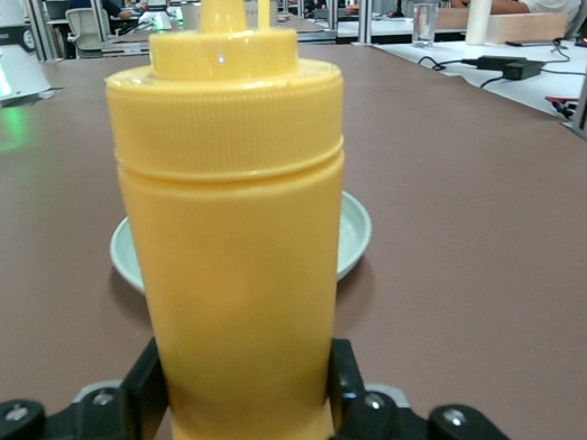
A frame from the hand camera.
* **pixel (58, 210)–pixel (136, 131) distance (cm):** 39.4
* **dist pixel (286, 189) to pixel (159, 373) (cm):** 8.0
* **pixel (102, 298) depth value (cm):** 30.6
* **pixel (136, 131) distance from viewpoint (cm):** 9.6
